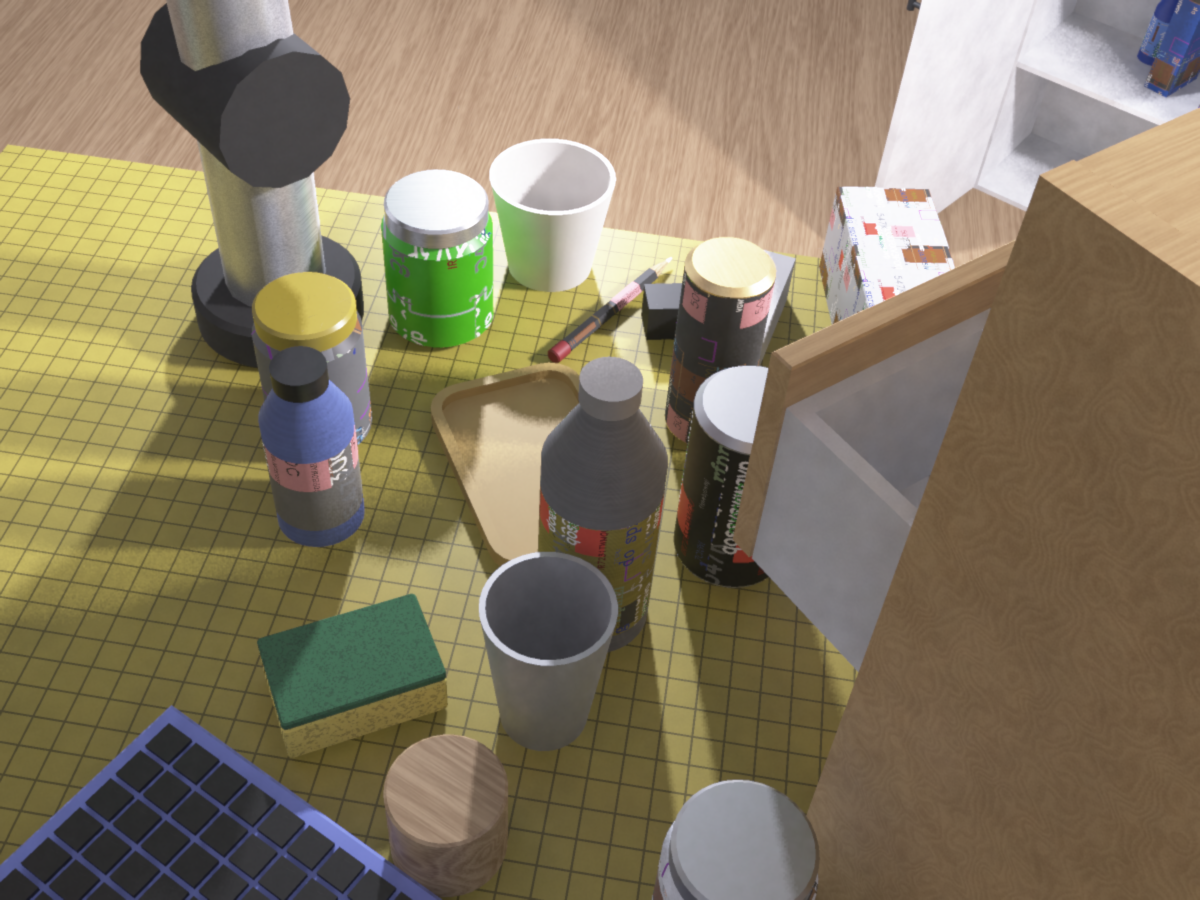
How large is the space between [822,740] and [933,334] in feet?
0.82

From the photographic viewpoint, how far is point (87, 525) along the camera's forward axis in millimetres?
769

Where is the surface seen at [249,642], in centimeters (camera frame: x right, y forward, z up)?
(-19.2, 72.1, -10.6)

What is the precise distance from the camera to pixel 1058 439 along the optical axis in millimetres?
372

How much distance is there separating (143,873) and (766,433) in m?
0.35

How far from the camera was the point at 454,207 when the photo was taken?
0.83 m

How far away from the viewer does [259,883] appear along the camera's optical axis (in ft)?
2.01

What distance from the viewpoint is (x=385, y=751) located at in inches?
26.81

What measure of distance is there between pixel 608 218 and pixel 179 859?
65.80 inches

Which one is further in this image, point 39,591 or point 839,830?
point 39,591

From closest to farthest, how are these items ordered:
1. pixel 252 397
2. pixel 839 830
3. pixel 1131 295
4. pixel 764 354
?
pixel 1131 295, pixel 839 830, pixel 252 397, pixel 764 354

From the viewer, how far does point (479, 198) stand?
0.84 m

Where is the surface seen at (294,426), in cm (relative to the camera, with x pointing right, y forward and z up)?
(-16.3, 70.1, 1.3)

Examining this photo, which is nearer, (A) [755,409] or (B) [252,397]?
(A) [755,409]

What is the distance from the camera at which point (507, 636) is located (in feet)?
2.22

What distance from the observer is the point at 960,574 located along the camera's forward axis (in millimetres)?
434

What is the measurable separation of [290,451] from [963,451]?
0.41 meters
